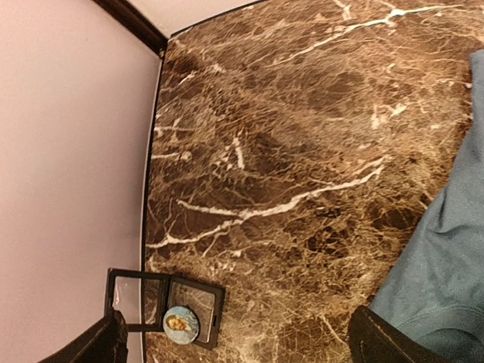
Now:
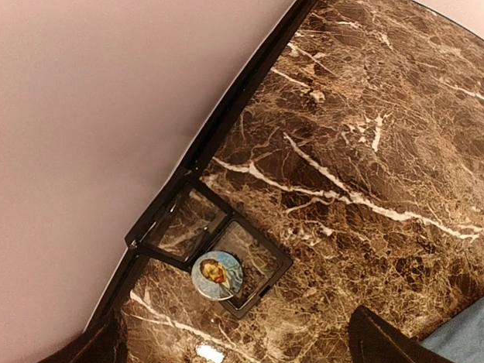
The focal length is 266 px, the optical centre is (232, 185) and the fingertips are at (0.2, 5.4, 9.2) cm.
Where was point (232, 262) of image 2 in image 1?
[183, 311]
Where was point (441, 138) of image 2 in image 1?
[295, 112]
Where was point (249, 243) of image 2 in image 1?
[192, 291]
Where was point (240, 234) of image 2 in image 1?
[183, 288]
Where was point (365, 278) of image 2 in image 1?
[287, 272]
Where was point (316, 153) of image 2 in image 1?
[202, 200]
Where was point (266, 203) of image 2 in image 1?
[188, 257]
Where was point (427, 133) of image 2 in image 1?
[280, 119]
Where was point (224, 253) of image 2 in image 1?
[175, 307]
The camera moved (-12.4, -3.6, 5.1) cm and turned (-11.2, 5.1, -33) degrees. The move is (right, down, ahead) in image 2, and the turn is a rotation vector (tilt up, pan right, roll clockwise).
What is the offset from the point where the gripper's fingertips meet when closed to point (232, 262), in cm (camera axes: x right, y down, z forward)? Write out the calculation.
In image 1: (183, 311)
Lens distortion: too large to triangulate
Depth by eye ≈ 21.6 cm
Right of the camera = (x - centre x) * depth / focal length = (232 - 232) * 21.6 / 266 = 0.0 cm
Down from the camera = (y - centre y) * depth / focal length = (262 - 185) * 21.6 / 266 = 6.3 cm
Offset = (right, down, depth) - fingertips = (0.0, 6.3, 21.6) - (0.2, 5.4, 9.2) = (-0.2, 0.9, 12.4) cm
Would the fingertips close on that exact spot? no
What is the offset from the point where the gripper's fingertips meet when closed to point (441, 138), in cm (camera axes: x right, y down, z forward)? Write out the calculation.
In image 1: (295, 112)
Lens distortion: too large to triangulate
Depth by eye ≈ 21.2 cm
Right of the camera ≈ 21.5 cm
Down from the camera ≈ -4.9 cm
Offset = (right, down, depth) - fingertips = (21.5, -4.9, 21.2) - (0.2, 5.4, 9.2) = (21.3, -10.3, 12.0) cm
Would the fingertips close on that exact spot? no
